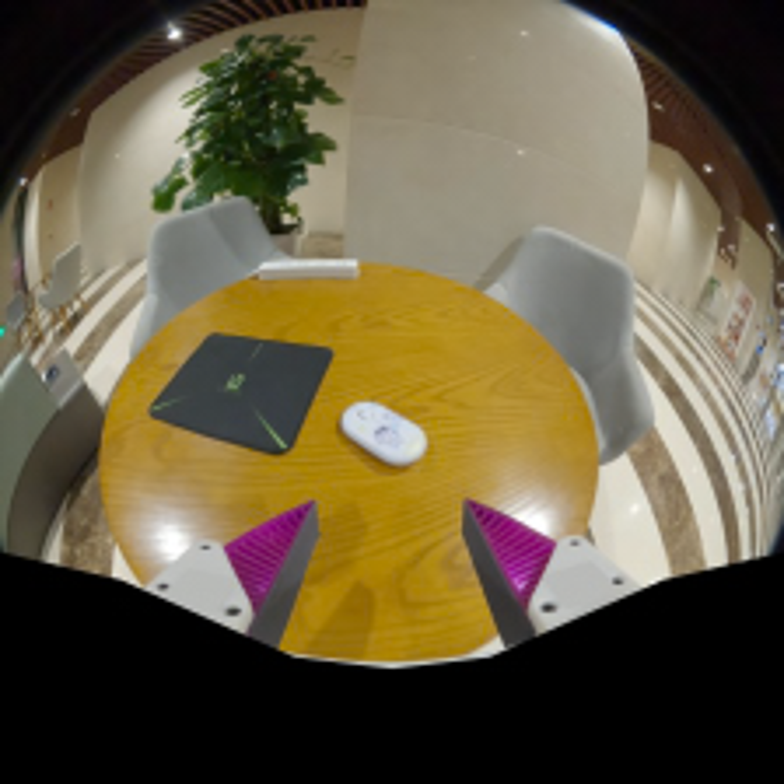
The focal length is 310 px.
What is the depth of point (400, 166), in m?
0.86
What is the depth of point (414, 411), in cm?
40.2
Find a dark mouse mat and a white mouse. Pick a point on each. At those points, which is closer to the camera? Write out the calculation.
Dark mouse mat: pixel (243, 383), depth ≈ 40.6 cm
White mouse: pixel (386, 432), depth ≈ 34.3 cm
Depths: 34.3 < 40.6
Answer: white mouse
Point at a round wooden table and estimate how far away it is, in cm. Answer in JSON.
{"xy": [456, 351], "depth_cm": 50.3}
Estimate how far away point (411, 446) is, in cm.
33.3
